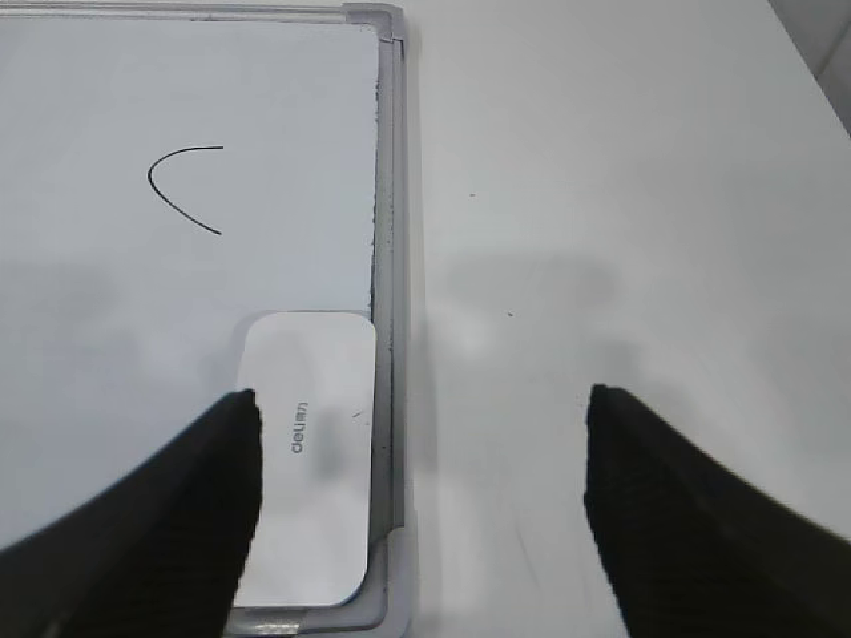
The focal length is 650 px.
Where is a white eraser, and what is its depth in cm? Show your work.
Position in the image: (313, 445)
Edge pixels: (300, 610), (308, 313)
Apparent size = sqrt((308 - 300)^2 + (610 - 313)^2) = 297 px
True size: about 14.6 cm
Distance = focal length * true size / apparent size = 650 * 14.6 / 297 = 32.0 cm
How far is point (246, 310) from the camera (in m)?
0.366
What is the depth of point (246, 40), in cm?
50.5
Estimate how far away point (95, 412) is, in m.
0.328
